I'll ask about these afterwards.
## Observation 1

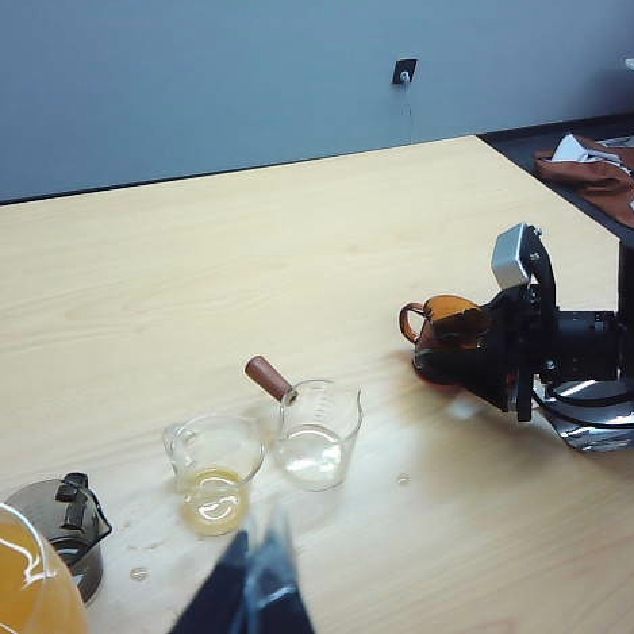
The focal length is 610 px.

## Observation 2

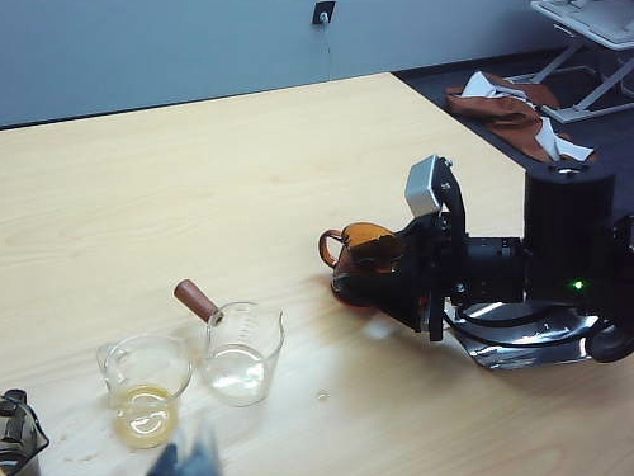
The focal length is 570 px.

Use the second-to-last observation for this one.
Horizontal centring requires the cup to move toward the right.
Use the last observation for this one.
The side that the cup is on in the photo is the left.
